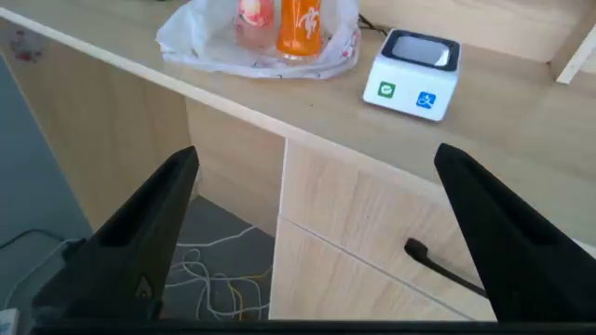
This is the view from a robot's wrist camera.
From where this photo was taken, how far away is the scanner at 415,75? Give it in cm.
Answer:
34 centimetres
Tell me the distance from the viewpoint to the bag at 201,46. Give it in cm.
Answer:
47 centimetres
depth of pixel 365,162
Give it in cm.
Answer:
33 centimetres
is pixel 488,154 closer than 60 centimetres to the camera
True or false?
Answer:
true
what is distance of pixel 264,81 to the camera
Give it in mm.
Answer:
440 millimetres
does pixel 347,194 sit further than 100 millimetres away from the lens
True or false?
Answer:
true
